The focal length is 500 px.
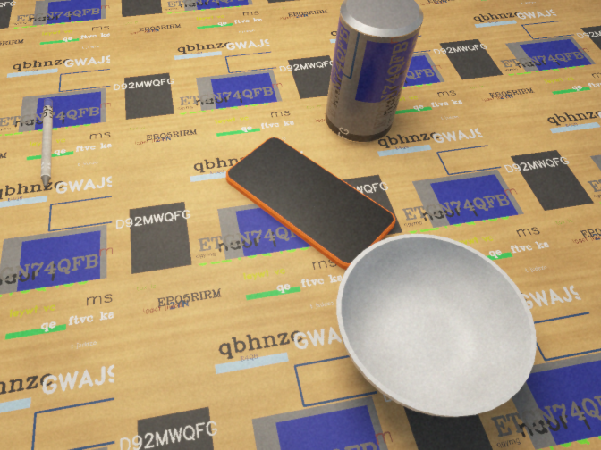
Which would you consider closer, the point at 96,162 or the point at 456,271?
the point at 456,271

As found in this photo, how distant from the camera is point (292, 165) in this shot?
45.0cm

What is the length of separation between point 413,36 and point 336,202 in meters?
0.144

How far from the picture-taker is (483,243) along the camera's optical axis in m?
0.425

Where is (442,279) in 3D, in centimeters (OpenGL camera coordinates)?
(10.6, -4.1, -38.3)

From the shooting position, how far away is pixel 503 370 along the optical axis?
33.6cm

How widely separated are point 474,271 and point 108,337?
0.270 m

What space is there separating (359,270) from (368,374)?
3.14 inches

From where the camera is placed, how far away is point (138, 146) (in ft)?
1.515

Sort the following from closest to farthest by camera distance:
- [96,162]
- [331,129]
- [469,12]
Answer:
[96,162]
[331,129]
[469,12]

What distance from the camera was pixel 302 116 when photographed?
0.499 m

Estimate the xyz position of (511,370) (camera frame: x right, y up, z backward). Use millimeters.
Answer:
(135, -94, -331)

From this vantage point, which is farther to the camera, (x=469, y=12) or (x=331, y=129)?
(x=469, y=12)

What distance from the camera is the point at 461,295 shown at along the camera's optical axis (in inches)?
14.91

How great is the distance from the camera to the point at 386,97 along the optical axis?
43.7 centimetres

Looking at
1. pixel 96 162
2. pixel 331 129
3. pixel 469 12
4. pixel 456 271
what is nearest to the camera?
pixel 456 271

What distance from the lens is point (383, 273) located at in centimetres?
37.9

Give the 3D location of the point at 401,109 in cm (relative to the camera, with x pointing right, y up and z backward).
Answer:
(10.2, 11.8, -51.3)

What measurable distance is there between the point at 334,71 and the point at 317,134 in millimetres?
68

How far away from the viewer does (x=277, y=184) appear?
1.430 feet

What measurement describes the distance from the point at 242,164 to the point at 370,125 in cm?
12.2

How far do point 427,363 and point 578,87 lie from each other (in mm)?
371
